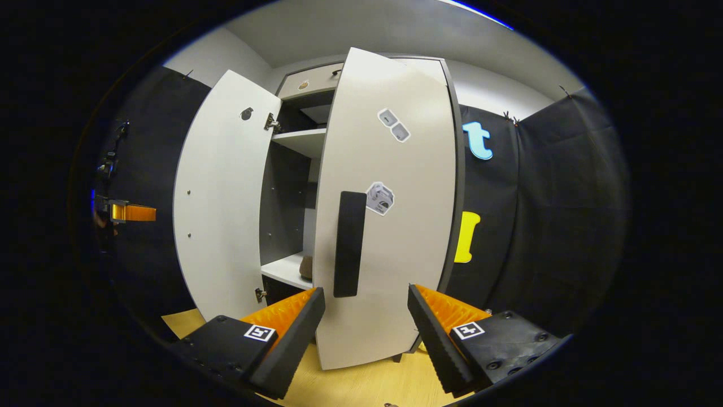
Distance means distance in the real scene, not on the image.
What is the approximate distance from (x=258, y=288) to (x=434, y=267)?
1.693 feet

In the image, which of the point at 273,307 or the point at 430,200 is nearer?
the point at 273,307

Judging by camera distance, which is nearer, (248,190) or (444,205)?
(444,205)

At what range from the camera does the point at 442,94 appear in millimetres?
328

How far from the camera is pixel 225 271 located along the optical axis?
0.34m

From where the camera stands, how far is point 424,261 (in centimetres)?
33.1

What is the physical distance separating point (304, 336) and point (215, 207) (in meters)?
0.41

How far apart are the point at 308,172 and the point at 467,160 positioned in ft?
2.88

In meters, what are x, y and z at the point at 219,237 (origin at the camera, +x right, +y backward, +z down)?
(-0.350, -0.332, 0.080)

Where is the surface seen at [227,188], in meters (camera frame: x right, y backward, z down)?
(-0.336, -0.352, -0.055)

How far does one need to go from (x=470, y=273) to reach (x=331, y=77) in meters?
1.26

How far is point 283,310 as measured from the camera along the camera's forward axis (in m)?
0.09

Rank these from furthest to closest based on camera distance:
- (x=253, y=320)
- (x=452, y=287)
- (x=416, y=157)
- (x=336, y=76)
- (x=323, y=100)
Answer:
(x=452, y=287), (x=323, y=100), (x=336, y=76), (x=416, y=157), (x=253, y=320)

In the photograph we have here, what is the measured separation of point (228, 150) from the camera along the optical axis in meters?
0.33

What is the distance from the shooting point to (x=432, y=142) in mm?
317

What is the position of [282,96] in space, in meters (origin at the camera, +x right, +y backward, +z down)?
(-0.277, -0.465, -0.436)

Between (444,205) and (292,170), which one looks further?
(292,170)

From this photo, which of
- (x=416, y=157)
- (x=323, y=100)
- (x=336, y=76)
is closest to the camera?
(x=416, y=157)

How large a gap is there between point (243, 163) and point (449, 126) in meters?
0.52

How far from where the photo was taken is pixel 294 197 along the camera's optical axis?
2.130 feet

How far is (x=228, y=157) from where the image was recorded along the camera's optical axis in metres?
0.34

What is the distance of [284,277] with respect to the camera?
446mm

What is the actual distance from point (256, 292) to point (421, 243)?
0.51 meters
